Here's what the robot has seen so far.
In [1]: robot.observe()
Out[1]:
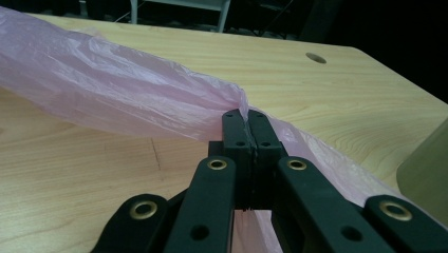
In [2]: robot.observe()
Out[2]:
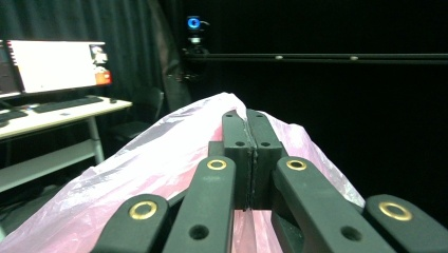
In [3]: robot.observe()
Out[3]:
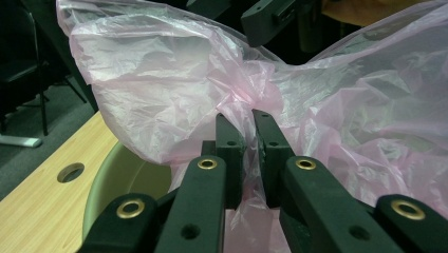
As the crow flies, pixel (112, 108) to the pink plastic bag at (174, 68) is 0.04 meters.
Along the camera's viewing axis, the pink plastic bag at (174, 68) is 0.13 meters out.
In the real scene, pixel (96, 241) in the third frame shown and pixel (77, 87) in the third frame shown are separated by 2.51 meters, point to point.
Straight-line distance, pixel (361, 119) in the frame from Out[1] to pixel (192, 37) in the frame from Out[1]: 0.32 meters.
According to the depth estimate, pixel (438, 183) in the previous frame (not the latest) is 0.95 meters from the camera.
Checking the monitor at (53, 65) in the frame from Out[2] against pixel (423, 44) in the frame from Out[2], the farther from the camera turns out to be the monitor at (53, 65) in the frame from Out[2].
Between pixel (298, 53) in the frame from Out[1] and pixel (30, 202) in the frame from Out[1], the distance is 0.50 meters.
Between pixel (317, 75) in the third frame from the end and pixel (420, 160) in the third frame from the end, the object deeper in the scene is pixel (317, 75) in the third frame from the end.
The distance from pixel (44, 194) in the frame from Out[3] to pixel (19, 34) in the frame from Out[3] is 1.79 meters.
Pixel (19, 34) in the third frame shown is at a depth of 1.58 meters.
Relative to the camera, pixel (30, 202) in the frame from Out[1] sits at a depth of 0.15 meters.
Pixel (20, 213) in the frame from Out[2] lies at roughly 1.67 meters from the camera.
